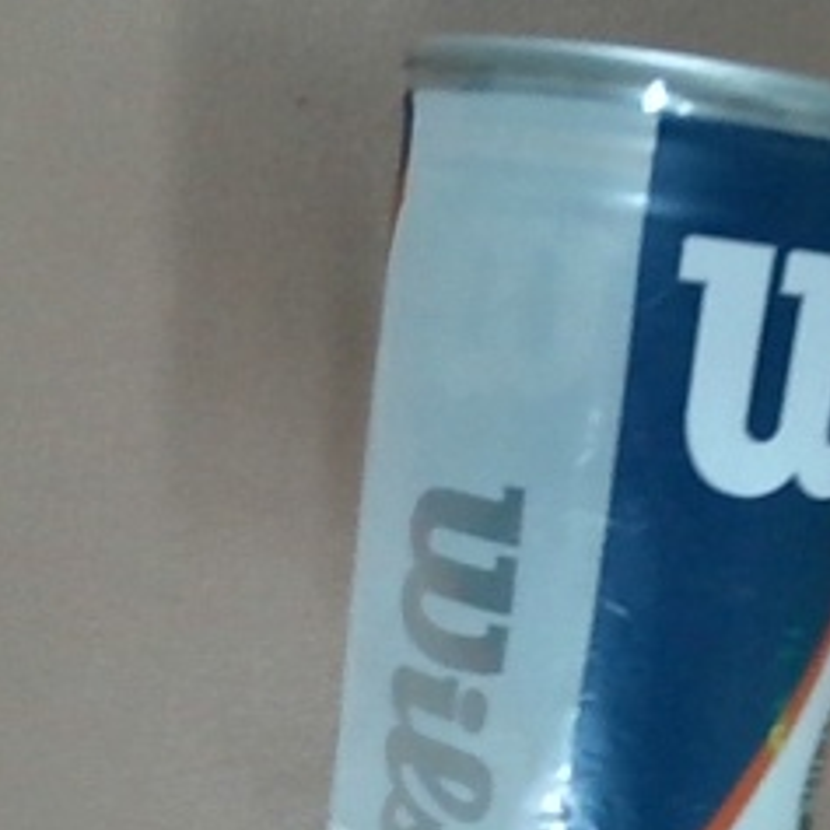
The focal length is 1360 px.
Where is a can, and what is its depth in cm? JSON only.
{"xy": [653, 246], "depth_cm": 15.8}
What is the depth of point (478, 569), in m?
0.170
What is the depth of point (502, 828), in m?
0.175
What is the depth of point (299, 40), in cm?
22.0
